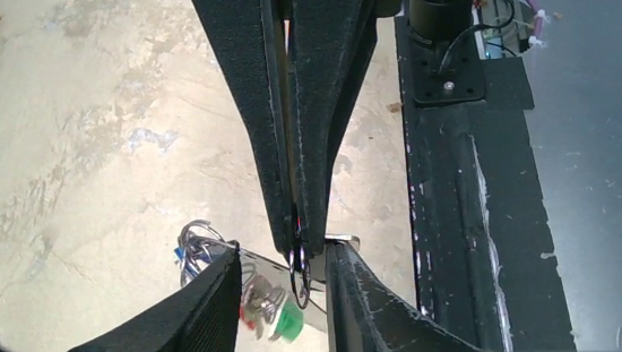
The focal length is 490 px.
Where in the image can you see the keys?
(204, 242)

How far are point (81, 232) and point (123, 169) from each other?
75mm

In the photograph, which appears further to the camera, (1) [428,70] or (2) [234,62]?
(1) [428,70]

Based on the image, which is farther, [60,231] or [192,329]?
[60,231]

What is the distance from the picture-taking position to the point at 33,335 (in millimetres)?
432

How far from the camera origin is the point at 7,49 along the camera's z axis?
2.064 ft

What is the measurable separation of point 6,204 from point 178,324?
51.6 centimetres

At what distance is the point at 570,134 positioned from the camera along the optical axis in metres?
0.438

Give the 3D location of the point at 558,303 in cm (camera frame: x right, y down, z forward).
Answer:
(19.1, 9.8, 37.1)

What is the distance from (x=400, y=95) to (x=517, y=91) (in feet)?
0.369

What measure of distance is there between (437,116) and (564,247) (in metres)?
0.165

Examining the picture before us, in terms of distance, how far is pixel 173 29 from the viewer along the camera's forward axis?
0.598 meters

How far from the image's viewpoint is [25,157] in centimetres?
53.5

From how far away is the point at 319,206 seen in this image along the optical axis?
12.8cm

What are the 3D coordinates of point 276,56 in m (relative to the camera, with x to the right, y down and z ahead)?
(-0.008, -0.027, 0.111)

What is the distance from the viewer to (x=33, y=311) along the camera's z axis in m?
0.444

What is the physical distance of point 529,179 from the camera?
423 mm

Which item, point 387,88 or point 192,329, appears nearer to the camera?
point 192,329

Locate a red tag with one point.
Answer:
(248, 319)

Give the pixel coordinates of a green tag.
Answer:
(290, 322)
